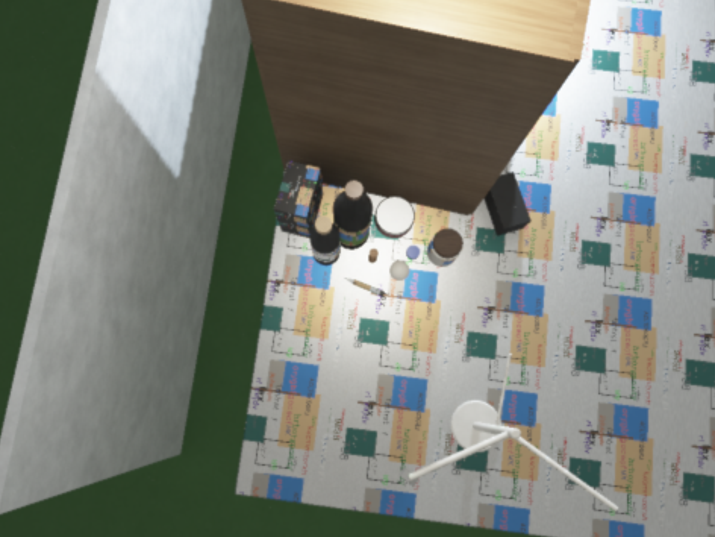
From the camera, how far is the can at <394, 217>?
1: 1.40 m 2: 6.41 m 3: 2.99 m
1
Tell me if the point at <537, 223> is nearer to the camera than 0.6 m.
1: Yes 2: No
2
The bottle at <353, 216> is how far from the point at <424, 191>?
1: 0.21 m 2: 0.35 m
1
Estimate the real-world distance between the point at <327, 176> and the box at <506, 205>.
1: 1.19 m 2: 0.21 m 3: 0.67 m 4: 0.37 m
4
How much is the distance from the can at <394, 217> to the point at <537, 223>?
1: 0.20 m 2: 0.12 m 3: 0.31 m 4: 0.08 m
3
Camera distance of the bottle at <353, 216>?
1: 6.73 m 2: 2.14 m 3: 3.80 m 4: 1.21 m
4
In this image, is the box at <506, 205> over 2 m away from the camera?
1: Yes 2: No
2
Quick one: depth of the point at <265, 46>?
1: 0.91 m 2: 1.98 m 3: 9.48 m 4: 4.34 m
1
